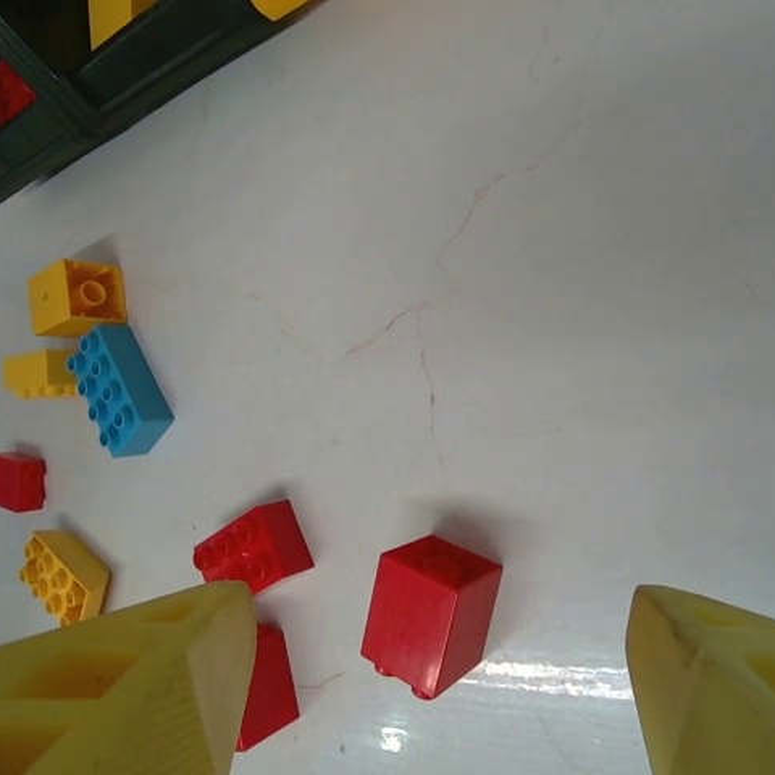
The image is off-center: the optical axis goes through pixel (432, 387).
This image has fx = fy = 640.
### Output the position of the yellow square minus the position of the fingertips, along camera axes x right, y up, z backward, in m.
(-0.185, 0.080, -0.232)

